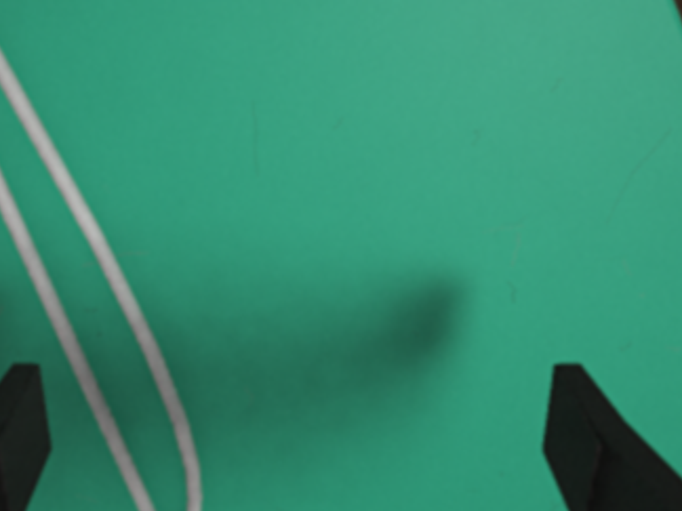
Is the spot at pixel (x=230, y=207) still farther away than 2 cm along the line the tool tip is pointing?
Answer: yes
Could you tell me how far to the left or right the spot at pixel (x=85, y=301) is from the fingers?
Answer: left by 5.6 cm
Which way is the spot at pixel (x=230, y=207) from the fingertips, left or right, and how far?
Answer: left by 1.7 cm
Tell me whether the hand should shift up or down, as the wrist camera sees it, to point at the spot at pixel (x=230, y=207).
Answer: up
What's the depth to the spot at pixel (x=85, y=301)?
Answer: 20.2 cm
